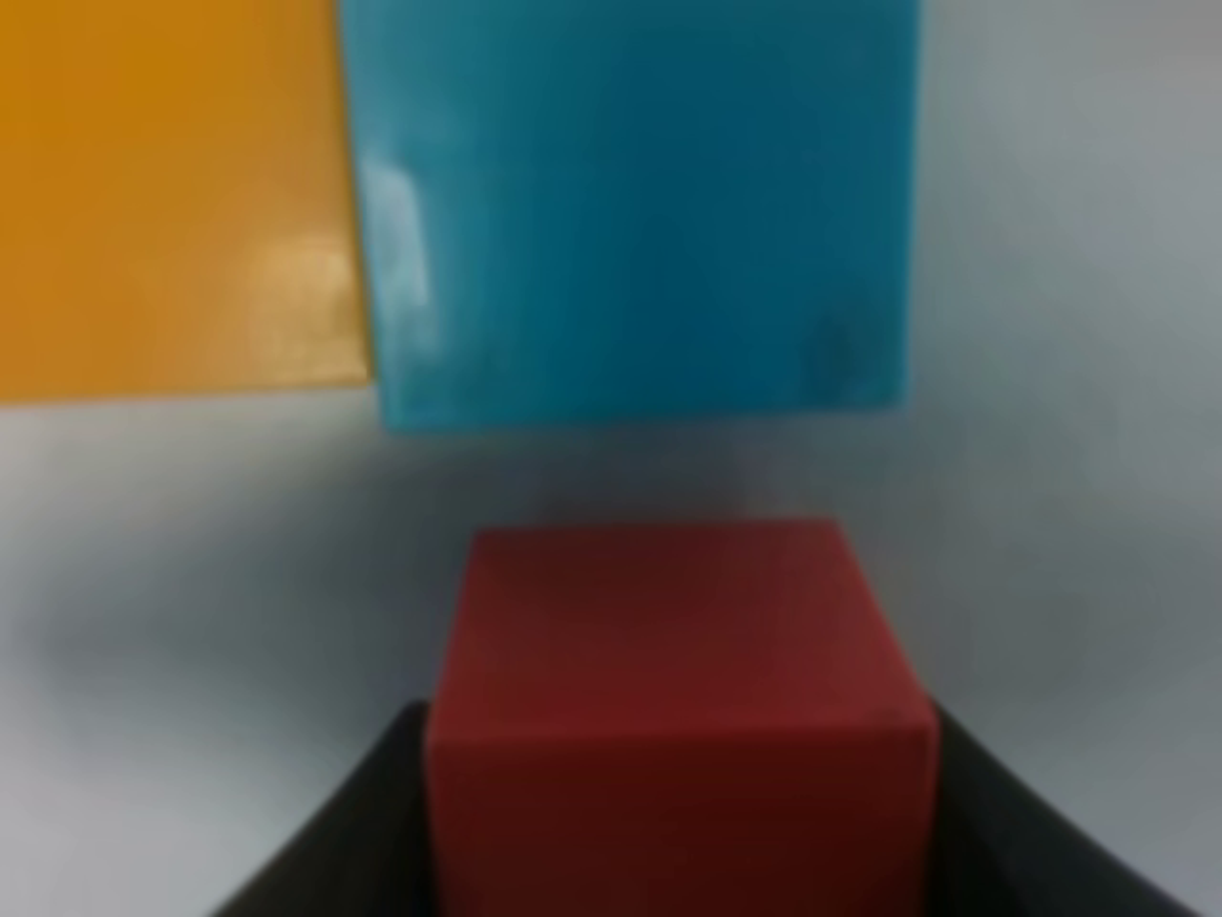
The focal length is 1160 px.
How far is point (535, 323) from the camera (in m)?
0.094
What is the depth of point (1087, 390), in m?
0.128
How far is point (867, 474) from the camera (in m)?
0.130
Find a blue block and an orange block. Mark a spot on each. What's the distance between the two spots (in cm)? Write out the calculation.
Blue block: at (634, 205), depth ≈ 9.2 cm
Orange block: at (180, 228), depth ≈ 10.0 cm
Offset across the image ≈ 3.9 cm
Depth offset = 10.0 − 9.2 = 0.8 cm
Total distance = √(offset across the image² + depth offset²) = √(3.9² + 0.8²) = 4.0 cm
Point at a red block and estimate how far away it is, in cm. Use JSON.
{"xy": [684, 726], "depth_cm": 10.1}
